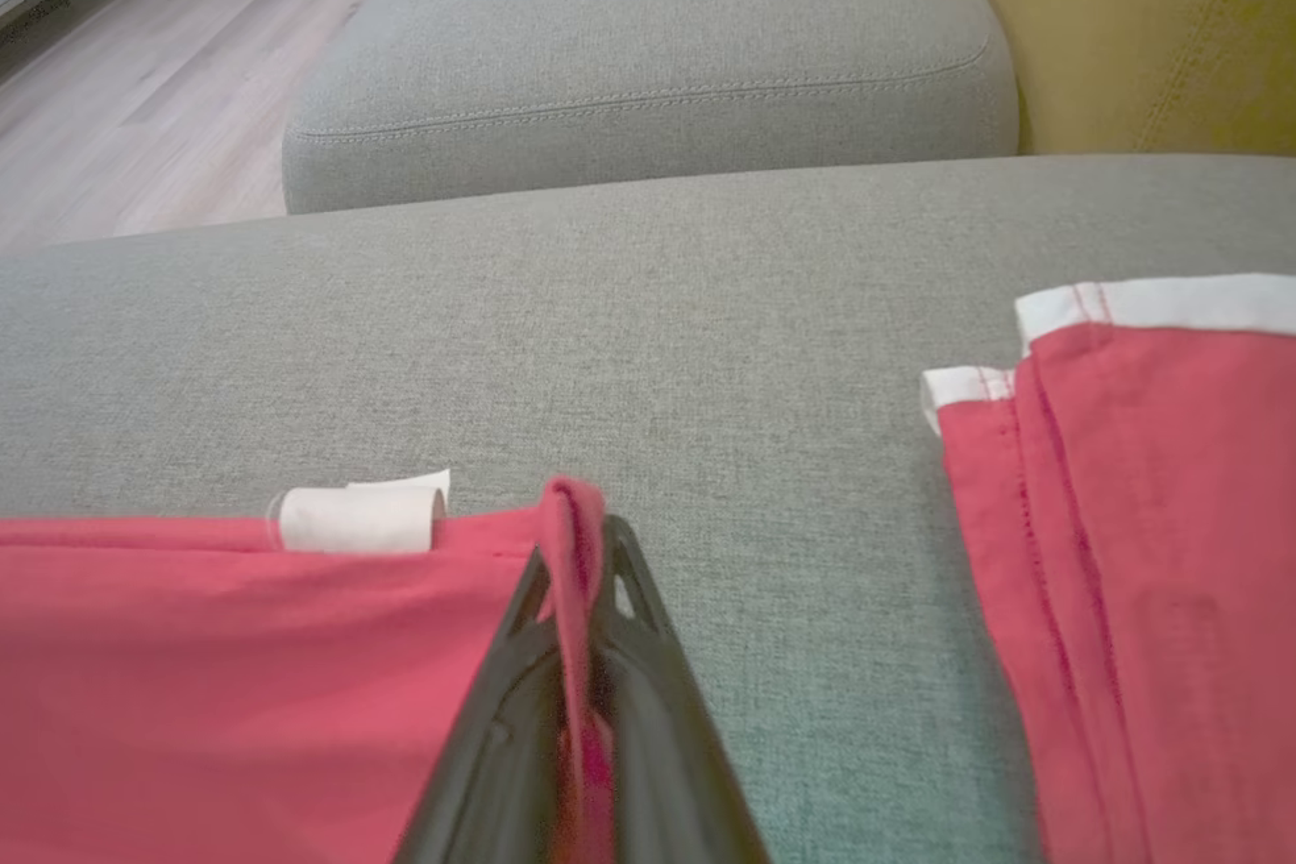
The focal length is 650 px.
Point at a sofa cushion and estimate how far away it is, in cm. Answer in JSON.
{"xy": [520, 73], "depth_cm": 46.3}
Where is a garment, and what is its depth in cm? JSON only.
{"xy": [1183, 461], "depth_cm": 12.5}
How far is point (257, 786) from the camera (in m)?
0.14
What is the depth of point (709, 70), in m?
0.43
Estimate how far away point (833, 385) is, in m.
0.20
